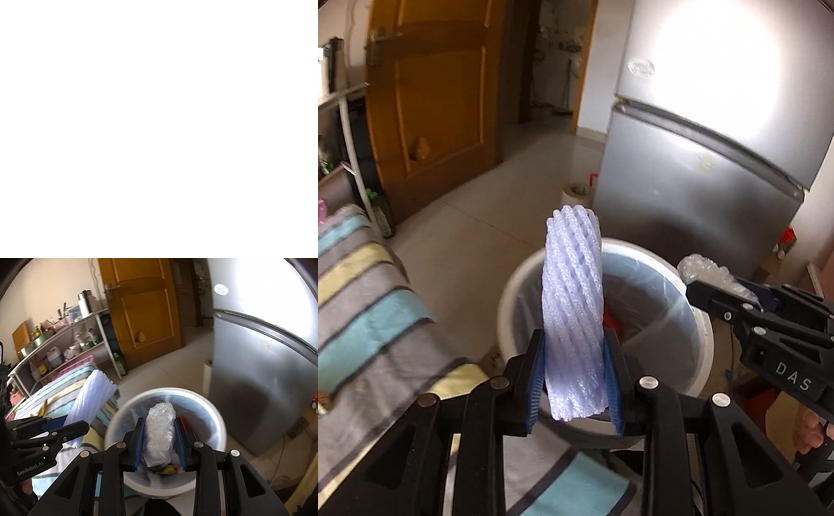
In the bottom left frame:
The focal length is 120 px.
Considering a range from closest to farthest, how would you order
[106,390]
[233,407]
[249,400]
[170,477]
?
[106,390], [170,477], [249,400], [233,407]

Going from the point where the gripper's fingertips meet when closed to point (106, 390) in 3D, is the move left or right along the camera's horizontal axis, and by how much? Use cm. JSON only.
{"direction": "left", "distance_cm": 7.1}

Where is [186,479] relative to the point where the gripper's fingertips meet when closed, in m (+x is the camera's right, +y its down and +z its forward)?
(0.052, 0.129, 0.050)

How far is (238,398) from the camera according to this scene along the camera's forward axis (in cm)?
44.9

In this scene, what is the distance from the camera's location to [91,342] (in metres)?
1.089

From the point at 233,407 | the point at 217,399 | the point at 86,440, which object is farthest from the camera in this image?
the point at 217,399

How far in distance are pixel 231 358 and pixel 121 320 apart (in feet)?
3.368

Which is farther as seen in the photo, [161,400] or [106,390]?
[161,400]

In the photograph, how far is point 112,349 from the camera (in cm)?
117.9

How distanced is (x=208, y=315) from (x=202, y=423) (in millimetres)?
3089

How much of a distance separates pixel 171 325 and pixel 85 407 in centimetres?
141.5

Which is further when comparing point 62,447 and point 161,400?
point 161,400

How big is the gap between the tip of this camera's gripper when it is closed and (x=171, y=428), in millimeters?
34

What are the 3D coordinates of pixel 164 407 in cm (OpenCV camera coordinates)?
(0.7, 1.6, 12.0)

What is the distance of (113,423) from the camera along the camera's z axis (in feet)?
0.838

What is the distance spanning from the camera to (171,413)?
0.371 ft

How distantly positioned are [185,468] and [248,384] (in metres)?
0.459

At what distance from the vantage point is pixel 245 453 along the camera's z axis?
0.494 m

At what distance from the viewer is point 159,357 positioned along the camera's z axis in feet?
4.694

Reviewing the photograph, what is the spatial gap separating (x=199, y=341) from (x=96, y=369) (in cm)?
186.6

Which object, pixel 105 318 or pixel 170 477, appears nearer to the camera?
pixel 170 477

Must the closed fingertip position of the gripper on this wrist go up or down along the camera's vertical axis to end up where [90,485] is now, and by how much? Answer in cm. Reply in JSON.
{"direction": "down", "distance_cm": 1.7}

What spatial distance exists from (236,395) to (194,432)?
28.5cm

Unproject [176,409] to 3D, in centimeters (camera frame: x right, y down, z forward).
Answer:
(5.1, 4.9, 32.8)

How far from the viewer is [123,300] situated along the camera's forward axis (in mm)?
875

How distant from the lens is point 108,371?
1.416 meters

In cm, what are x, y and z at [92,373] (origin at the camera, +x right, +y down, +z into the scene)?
(-8.9, -2.5, 14.8)
